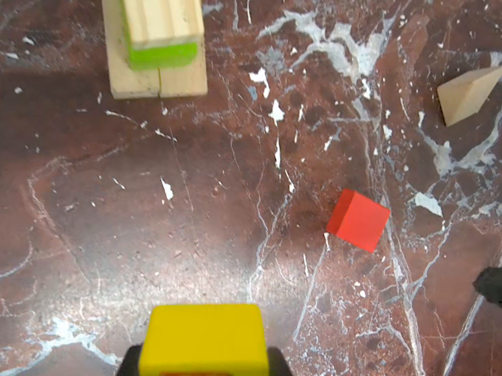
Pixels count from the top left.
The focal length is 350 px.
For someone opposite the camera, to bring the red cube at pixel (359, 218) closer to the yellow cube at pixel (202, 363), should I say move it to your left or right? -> right
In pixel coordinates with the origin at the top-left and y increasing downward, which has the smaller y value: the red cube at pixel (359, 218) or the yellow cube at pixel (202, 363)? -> the red cube
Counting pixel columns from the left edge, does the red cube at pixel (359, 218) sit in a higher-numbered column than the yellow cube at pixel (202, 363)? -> yes
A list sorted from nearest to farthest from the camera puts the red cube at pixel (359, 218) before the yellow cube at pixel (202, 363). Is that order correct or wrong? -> wrong
